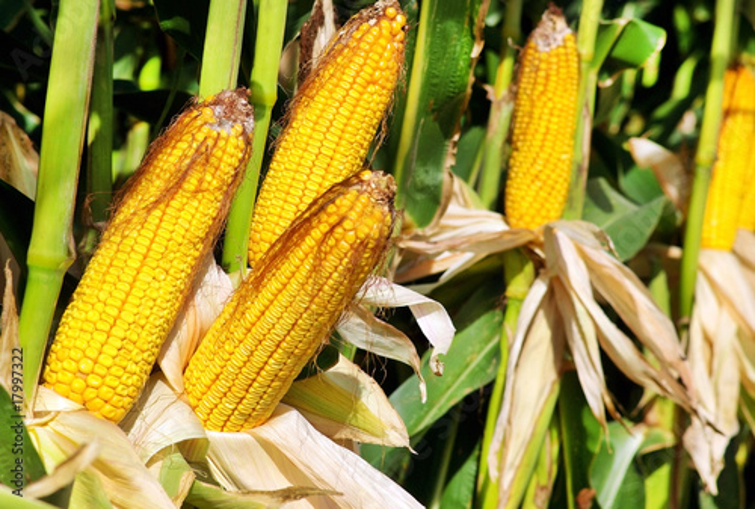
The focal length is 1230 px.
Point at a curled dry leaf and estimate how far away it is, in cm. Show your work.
Pixel: (527, 388)
Edge pixels: (500, 500), (542, 280)
Apparent size = sqrt((542 - 500)^2 + (500 - 280)^2) = 224 px
True size: about 16.2 cm
Distance = focal length * true size / apparent size = 1230 * 16.2 / 224 = 89.0 cm
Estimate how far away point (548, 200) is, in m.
0.889
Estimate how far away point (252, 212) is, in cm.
69.1
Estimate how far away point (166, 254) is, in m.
0.631
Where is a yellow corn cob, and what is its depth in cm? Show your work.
Pixel: (150, 257)
Edge pixels: (77, 402), (234, 91)
Apparent size = sqrt((234 - 77)^2 + (402 - 91)^2) = 348 px
True size: about 17.9 cm
Distance = focal length * true size / apparent size = 1230 * 17.9 / 348 = 63.3 cm
